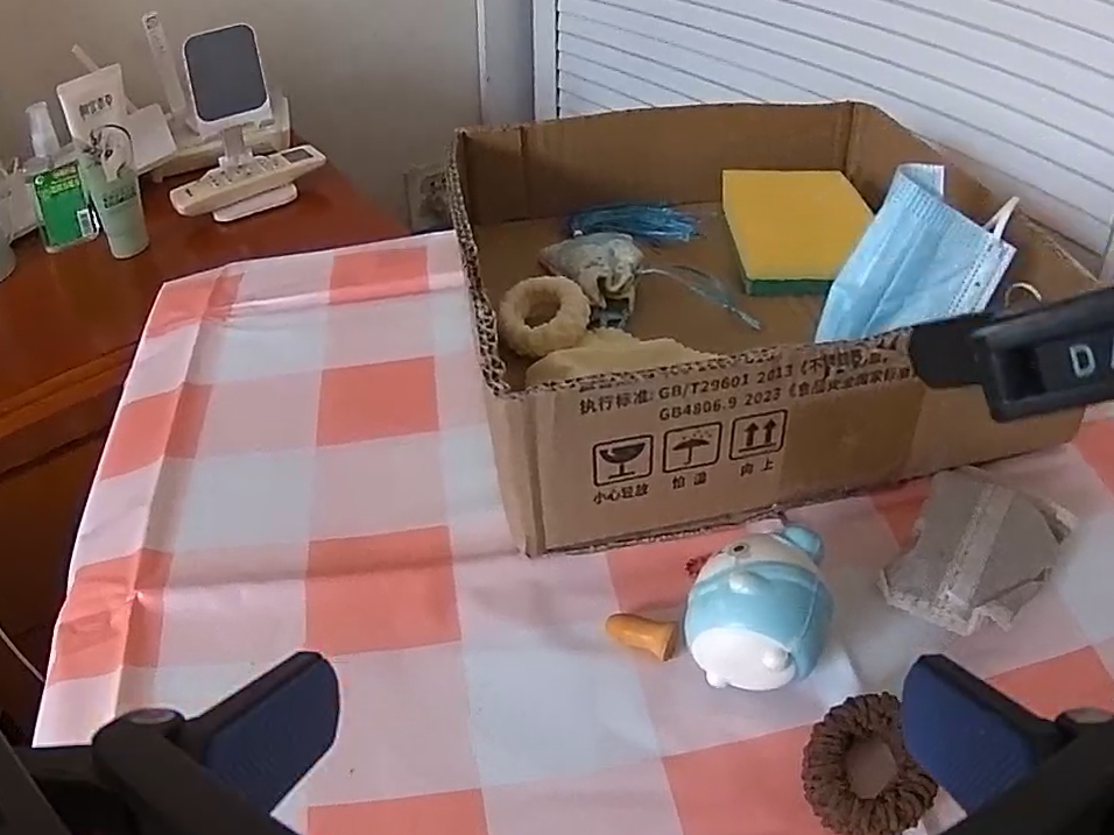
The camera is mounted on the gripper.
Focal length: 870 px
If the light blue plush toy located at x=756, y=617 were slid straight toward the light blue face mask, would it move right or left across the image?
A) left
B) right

B

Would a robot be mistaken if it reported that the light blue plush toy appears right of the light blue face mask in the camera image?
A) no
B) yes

B

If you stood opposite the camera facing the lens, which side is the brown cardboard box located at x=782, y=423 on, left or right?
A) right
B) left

B

